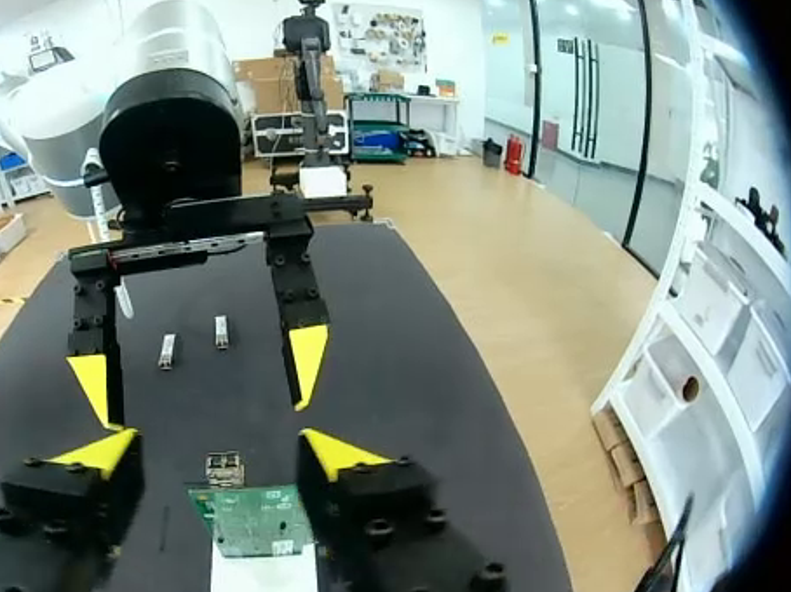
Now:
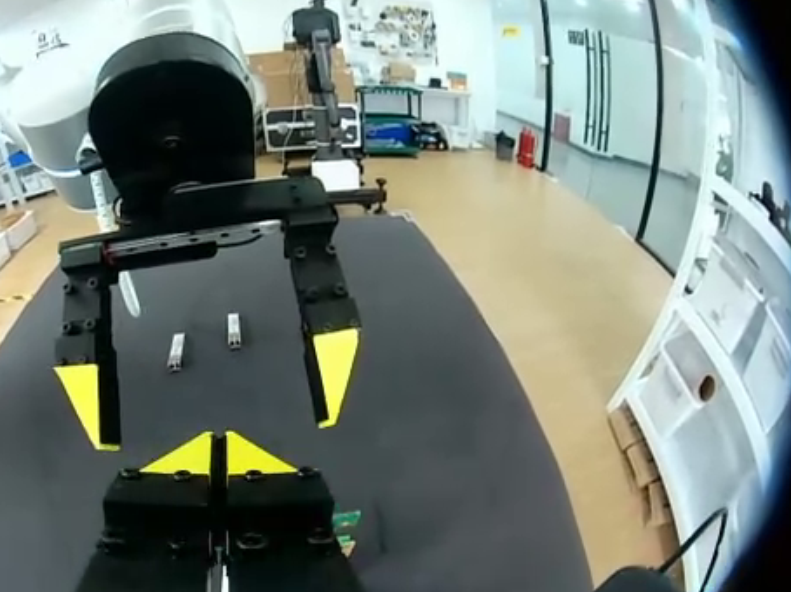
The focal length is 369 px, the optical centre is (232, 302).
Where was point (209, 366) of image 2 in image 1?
[198, 365]
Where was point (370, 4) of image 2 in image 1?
[360, 11]
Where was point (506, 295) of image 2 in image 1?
[490, 300]
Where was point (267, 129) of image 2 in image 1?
[256, 135]
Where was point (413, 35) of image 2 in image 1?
[403, 43]
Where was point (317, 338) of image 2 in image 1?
[293, 333]
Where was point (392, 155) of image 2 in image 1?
[380, 162]
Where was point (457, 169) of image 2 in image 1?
[444, 176]
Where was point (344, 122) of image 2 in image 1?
[332, 129]
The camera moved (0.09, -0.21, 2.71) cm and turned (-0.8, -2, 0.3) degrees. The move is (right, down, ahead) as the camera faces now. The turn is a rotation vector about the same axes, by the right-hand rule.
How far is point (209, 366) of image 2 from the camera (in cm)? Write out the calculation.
Match in image 1: (198, 365)
Lens distortion: small
Without the rotation = (198, 365) rotated by (0.8, 2, -0.3) degrees = (211, 360)
Disparity in y = 360 - 366 = -6 px, too small to triangulate
Depth by eye ≈ 39.7 cm
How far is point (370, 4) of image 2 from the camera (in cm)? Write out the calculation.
Match in image 1: (360, 11)
Lens distortion: too large to triangulate
Depth by eye ≈ 266.6 cm
